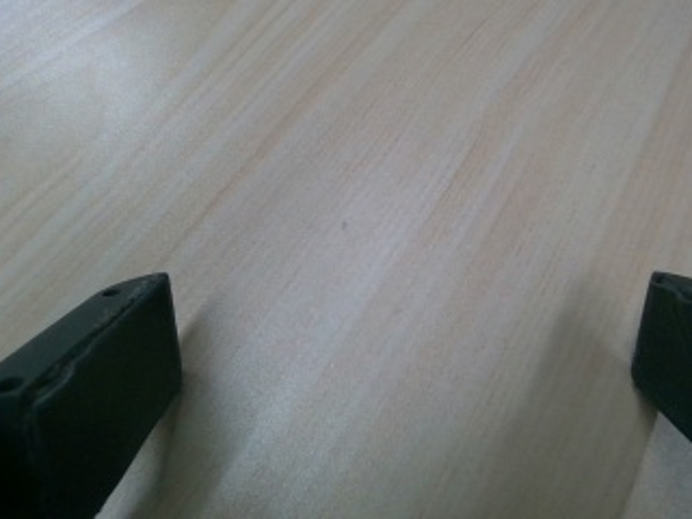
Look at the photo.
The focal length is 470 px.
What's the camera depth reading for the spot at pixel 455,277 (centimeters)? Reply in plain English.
I'd say 10.9 centimeters.

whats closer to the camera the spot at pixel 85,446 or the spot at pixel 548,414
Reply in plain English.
The spot at pixel 85,446 is in front.

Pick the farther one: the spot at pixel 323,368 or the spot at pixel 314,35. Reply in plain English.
That would be the spot at pixel 314,35.

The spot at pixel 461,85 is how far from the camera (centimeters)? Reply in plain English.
Looks like 13.6 centimeters.

